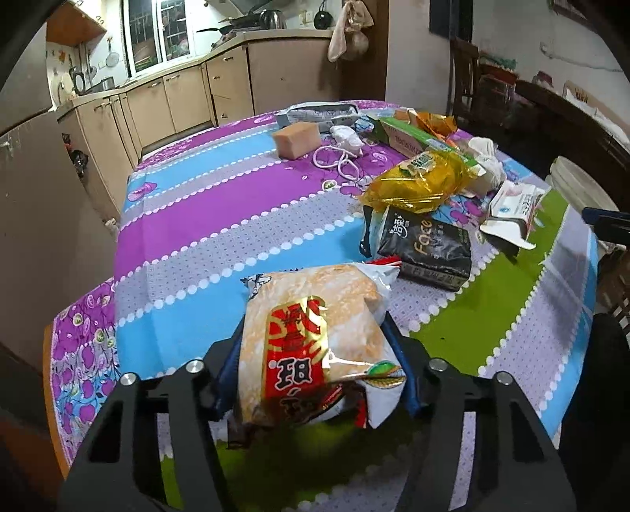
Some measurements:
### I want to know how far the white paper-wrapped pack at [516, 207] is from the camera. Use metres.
About 0.167 metres from the camera.

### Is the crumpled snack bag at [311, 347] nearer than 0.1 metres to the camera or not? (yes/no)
Yes

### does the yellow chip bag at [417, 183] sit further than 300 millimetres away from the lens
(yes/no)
No

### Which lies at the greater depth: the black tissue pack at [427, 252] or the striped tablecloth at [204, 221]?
I'd go with the striped tablecloth.

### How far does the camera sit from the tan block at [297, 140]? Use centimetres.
24.2 centimetres or so.

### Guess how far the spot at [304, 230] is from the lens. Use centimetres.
17.8 centimetres from the camera.

